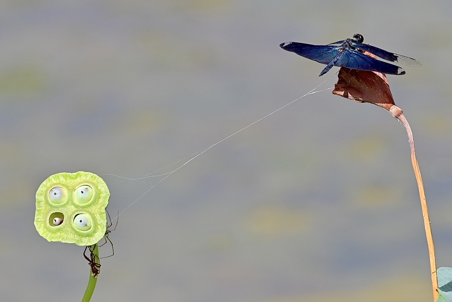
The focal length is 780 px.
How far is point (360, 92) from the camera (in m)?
0.391
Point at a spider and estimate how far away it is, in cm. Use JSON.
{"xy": [96, 258], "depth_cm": 35.4}
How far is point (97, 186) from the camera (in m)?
0.350
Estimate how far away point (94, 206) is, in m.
0.351
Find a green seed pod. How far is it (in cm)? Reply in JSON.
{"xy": [72, 208], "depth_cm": 36.4}
